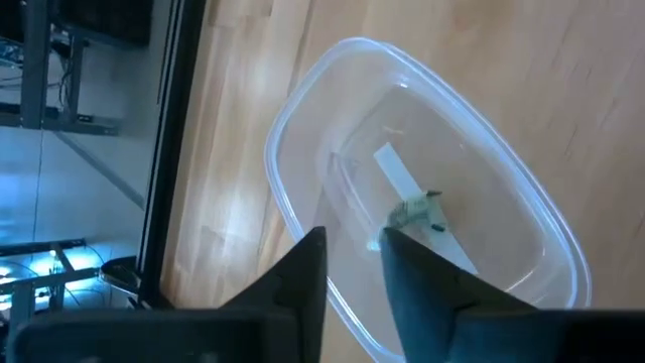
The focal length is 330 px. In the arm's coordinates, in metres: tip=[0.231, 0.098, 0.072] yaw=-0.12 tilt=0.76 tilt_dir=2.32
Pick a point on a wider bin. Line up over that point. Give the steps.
Wider bin: at (423, 192)
Spot straight below the gripper: (425, 234)
Offset right in the image ≈ -0.002 m
Offset up in the image ≈ 0.022 m
Image right, in the arm's axes = (cos(yaw), sin(yaw)) = (cos(-0.12), sin(-0.12)) = (0.993, -0.120)
Image up, in the arm's axes = (-sin(yaw), cos(yaw)) = (0.120, 0.993)
Move = offset right * image right + offset up * image up = -0.002 * (0.993, -0.120) + 0.022 * (0.120, 0.993) = (0.001, 0.022) m
Goal = tip + move = (0.231, 0.098) + (0.001, 0.022) = (0.232, 0.120) m
Length of the move = sqrt(0.001^2 + 0.022^2) = 0.022 m
Lined up to begin with (within 0.02 m)? 0.022 >= 0.02, so no
